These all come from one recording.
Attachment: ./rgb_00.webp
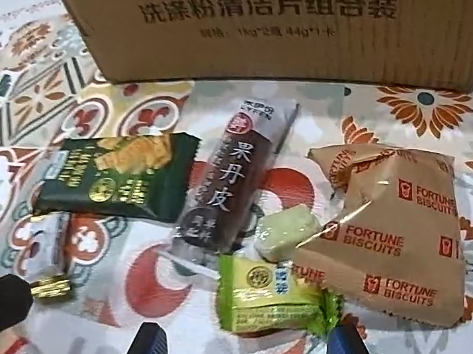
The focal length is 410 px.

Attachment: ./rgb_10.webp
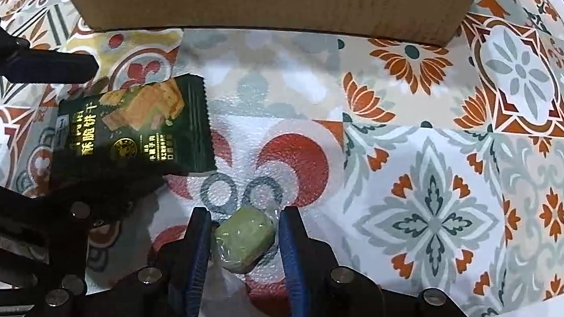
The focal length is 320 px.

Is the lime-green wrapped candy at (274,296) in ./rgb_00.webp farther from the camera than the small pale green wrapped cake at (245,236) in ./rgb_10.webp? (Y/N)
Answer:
Y.
